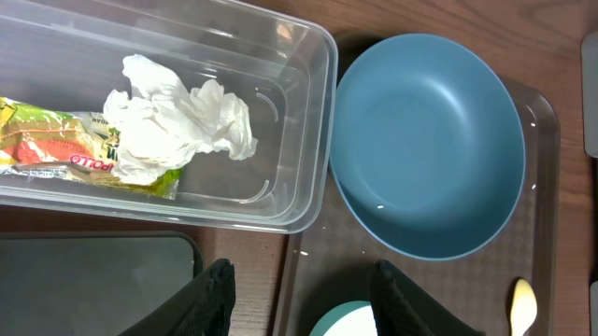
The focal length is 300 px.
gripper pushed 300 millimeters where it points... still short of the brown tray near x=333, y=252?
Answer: no
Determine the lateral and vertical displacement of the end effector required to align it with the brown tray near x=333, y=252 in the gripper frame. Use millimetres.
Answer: right: 30 millimeters, down: 122 millimeters
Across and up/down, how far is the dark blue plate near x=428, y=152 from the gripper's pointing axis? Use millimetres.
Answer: right: 133 millimeters, down: 52 millimeters
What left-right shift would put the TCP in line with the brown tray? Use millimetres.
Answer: right: 30 millimeters
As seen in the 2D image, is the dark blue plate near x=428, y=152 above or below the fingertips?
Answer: above
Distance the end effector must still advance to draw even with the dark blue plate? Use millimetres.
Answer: around 222 millimeters
